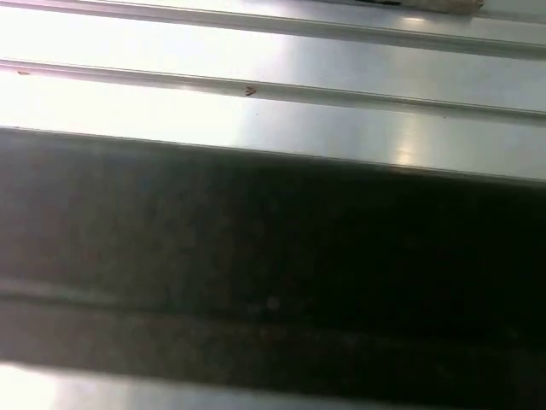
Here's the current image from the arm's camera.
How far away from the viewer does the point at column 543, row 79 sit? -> 0.197 meters
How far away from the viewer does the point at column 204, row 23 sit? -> 0.198 meters
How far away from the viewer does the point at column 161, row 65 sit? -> 0.195 meters
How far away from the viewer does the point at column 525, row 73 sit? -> 0.197 meters
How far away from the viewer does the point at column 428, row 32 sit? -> 0.197 meters
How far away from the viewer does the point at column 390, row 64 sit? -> 0.197 meters
